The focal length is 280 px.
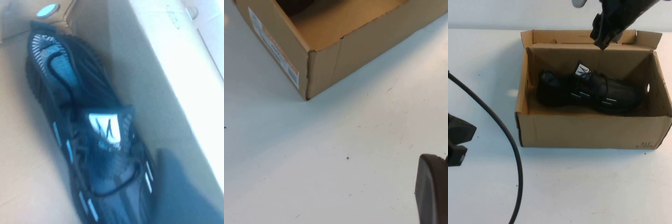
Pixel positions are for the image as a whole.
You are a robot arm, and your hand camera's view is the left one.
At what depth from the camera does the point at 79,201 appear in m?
0.308

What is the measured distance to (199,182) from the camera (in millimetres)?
88

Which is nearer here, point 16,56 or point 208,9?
point 16,56

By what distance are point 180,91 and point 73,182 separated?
0.149 metres

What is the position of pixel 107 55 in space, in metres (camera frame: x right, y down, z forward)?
(-0.005, -0.066, 0.326)

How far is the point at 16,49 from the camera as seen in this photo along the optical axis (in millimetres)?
322

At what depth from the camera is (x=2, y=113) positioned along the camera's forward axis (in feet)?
0.993

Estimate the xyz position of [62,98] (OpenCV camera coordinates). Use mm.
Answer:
(-51, -14, 288)

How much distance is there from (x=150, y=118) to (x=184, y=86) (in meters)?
0.049

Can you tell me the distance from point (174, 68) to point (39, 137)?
0.165 m

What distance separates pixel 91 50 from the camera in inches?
12.74

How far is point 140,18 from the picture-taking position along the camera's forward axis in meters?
0.272

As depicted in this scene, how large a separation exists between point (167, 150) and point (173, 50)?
10.9 centimetres

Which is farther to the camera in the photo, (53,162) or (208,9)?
(208,9)

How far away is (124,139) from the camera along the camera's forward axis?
260 millimetres

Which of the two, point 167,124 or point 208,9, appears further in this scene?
point 208,9

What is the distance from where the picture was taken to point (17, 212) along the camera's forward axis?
0.290 m

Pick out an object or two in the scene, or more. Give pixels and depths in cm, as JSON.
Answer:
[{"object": "shoe", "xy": [94, 140], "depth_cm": 26.5}]
